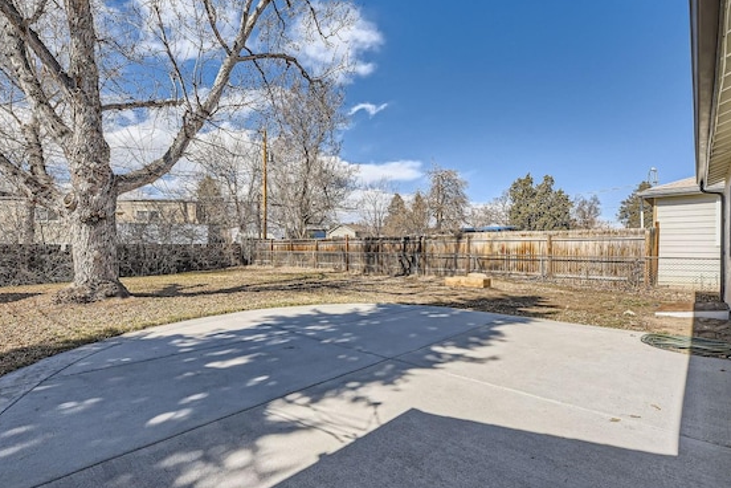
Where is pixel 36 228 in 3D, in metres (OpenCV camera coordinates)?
(-11.45, -0.53, 12.48)

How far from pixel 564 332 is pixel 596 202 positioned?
38.9 metres

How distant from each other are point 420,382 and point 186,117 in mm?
6612

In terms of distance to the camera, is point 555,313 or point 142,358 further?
point 555,313

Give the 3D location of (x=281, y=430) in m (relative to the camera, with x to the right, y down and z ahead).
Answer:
(-0.50, 1.09, 2.15)

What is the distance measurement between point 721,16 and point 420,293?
7215 millimetres

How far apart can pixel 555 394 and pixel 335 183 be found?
2085cm

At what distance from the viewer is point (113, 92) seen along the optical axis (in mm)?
7569

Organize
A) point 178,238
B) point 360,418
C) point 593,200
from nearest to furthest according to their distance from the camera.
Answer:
point 360,418 < point 178,238 < point 593,200

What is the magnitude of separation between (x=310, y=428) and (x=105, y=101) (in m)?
8.33

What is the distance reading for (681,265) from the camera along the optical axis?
9840 millimetres

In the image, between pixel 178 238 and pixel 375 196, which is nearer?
pixel 178 238

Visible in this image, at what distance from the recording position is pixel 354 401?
8.54 ft

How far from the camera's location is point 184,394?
104 inches

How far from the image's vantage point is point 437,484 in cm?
169

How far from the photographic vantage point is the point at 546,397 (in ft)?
9.07

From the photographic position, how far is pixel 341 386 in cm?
287

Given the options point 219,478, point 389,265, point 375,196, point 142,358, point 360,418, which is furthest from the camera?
point 375,196

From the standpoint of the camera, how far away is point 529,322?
17.5ft

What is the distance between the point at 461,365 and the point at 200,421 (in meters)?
2.24

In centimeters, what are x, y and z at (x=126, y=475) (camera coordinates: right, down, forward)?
(-112, 108, 167)

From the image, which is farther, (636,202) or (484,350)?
(636,202)

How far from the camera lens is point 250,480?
1.67 m
